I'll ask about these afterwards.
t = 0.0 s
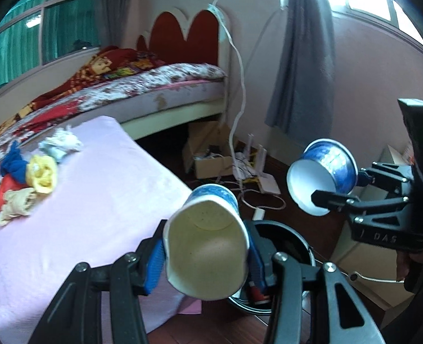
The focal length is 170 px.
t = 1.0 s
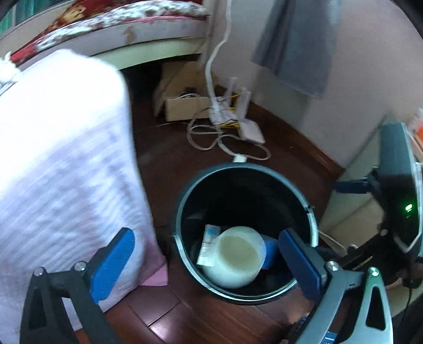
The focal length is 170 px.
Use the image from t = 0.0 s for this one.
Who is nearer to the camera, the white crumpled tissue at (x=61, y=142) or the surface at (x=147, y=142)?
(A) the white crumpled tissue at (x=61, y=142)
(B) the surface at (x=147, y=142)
A

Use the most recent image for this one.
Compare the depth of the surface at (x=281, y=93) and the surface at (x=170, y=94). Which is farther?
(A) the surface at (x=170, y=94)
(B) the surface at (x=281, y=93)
A

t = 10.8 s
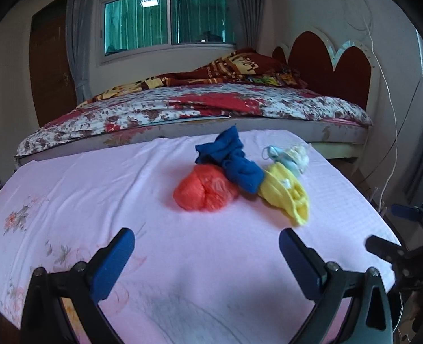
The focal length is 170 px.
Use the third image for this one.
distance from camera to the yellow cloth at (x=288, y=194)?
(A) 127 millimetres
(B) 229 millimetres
B

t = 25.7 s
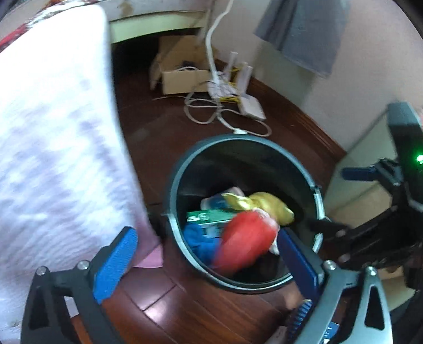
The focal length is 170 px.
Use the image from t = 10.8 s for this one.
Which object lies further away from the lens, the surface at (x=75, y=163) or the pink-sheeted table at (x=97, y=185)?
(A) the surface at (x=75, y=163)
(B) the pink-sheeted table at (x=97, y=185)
A

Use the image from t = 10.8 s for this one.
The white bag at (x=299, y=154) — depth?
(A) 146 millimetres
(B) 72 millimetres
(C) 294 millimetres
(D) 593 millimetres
C

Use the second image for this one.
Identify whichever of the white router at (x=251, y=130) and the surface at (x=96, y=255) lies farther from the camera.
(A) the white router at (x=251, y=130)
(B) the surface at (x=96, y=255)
A

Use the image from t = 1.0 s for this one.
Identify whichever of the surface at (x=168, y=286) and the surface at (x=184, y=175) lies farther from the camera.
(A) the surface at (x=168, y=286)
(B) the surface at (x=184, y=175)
B

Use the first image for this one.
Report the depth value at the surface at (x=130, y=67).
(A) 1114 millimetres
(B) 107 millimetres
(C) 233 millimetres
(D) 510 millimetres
A

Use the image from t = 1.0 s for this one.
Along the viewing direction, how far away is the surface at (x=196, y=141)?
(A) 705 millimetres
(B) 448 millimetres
A

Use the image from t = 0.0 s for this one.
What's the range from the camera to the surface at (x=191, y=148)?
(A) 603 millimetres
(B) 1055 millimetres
B

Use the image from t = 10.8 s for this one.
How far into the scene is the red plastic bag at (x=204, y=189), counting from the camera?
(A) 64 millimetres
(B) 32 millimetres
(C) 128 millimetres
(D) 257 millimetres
D

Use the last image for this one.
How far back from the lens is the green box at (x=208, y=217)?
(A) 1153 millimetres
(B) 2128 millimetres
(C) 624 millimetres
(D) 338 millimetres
D

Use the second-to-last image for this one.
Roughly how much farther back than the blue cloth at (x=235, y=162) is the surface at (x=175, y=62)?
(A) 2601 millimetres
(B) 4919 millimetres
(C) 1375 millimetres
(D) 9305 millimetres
C

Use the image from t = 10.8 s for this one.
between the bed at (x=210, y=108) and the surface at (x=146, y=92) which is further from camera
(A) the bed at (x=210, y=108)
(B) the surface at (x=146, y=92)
B

